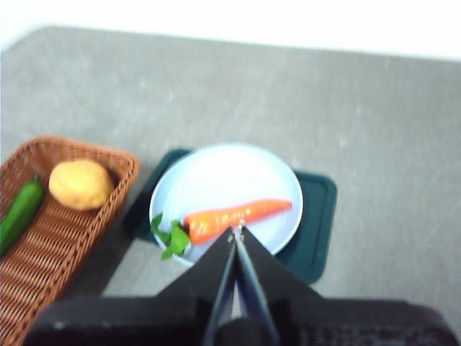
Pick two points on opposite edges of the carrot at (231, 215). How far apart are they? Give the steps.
Real span ~ 12.4 cm
Edge pixels: (189, 230), (282, 199)
Span in the image = sqrt((282 - 189)**2 + (230 - 199)**2) = 98 px
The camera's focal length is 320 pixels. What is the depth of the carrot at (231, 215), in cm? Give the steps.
Distance from the camera = focal length * real span / span in the image = 320 * 12.4 / 98 = 40.5 cm
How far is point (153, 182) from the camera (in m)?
0.486
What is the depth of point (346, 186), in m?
0.459
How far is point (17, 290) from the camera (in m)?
0.385
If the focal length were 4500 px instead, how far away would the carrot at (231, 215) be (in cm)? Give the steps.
Distance from the camera = focal length * real span / span in the image = 4500 * 12.4 / 98 = 569.4 cm
